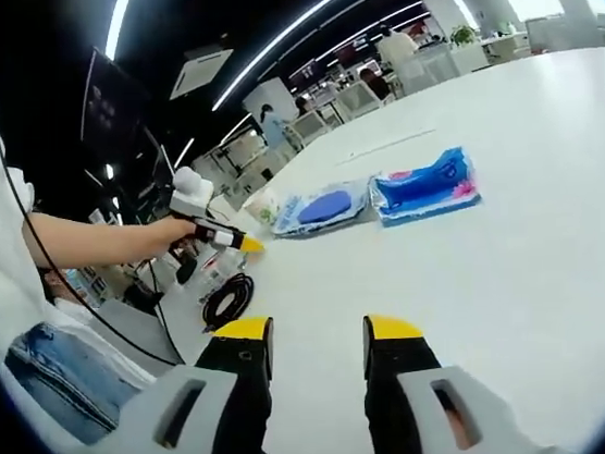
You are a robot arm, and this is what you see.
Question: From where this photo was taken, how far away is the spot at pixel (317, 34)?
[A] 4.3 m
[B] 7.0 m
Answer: [A]

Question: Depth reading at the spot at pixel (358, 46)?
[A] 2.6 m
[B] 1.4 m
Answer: [A]

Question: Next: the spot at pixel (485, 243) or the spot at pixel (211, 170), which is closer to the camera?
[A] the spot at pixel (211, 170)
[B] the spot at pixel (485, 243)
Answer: [B]

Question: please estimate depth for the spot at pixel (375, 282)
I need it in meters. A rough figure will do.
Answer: 0.2 m

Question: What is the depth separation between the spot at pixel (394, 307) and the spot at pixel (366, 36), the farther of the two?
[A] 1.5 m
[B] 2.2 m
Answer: [B]

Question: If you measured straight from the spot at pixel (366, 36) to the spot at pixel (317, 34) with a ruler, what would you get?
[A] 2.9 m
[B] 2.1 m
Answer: [A]

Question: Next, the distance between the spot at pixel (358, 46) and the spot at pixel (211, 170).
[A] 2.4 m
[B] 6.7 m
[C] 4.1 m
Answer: [C]

